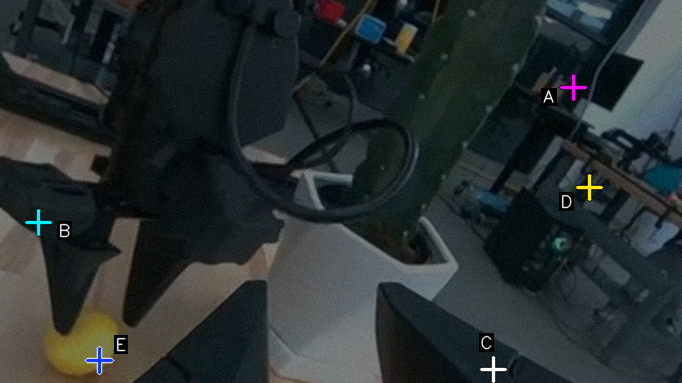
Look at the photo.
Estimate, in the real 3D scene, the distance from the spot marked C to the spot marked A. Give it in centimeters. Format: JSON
{"estimate_cm": 492.2}

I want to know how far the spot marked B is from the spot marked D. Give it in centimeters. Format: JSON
{"estimate_cm": 387.2}

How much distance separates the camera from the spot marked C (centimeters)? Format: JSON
{"estimate_cm": 7.5}

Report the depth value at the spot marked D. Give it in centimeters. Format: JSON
{"estimate_cm": 376.7}

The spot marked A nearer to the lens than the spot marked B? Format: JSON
{"estimate": false}

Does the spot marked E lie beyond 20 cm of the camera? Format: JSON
{"estimate": true}

